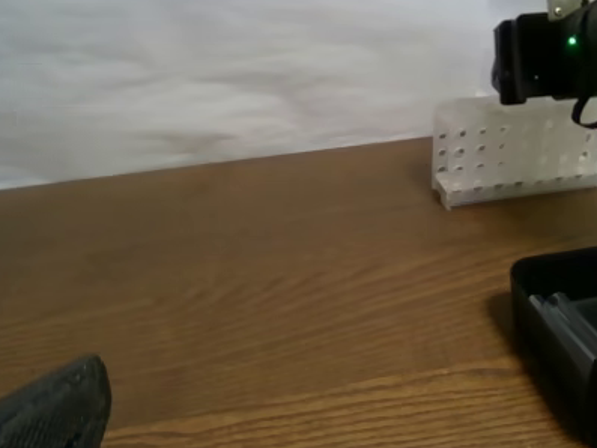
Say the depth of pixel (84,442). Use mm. 95 mm
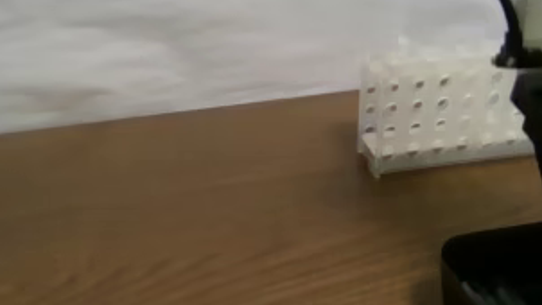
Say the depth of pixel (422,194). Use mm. 470 mm
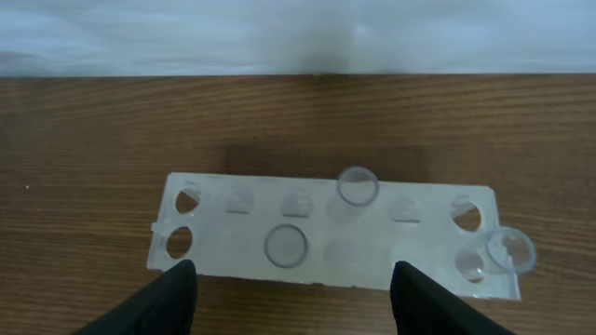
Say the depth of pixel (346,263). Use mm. 152 mm
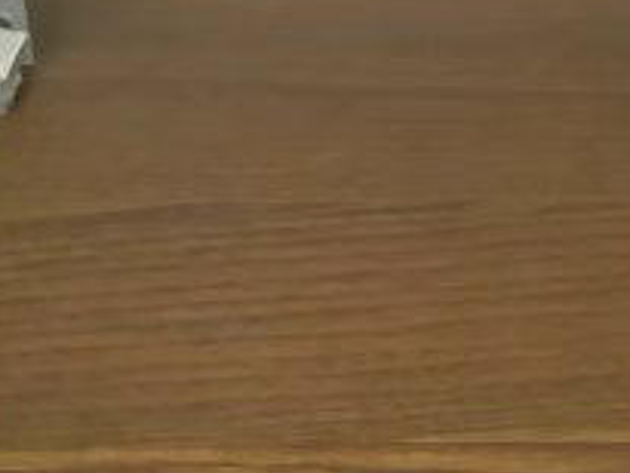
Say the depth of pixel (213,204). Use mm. 414 mm
